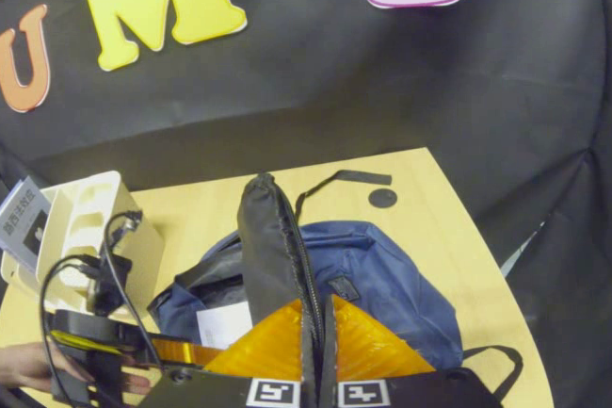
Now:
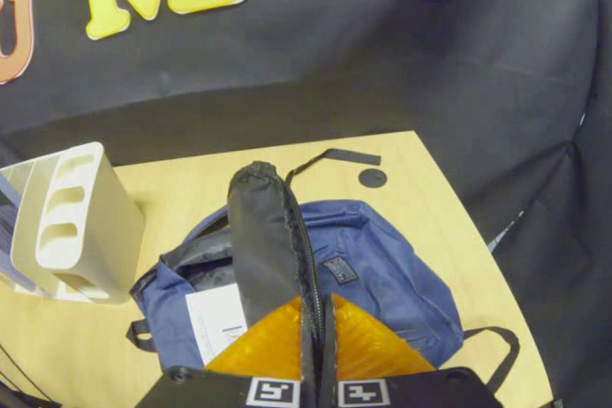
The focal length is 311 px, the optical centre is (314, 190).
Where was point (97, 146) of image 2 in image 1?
[115, 174]
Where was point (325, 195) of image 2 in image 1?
[334, 216]
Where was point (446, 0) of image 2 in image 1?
[444, 12]
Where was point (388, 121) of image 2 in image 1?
[399, 139]
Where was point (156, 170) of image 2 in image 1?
[175, 194]
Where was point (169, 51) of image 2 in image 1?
[177, 80]
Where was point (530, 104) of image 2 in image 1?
[542, 112]
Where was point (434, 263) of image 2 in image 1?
[440, 282]
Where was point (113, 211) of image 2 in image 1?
[132, 234]
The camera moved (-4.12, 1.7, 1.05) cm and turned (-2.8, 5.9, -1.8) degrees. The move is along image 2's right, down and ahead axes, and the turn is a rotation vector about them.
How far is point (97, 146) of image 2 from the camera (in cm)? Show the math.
Match in image 1: (115, 174)
Lens distortion: too large to triangulate
Depth ≈ 42.3 cm
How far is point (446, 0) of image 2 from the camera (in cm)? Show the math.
Match in image 1: (444, 12)
Lens distortion: too large to triangulate
Depth ≈ 41.9 cm
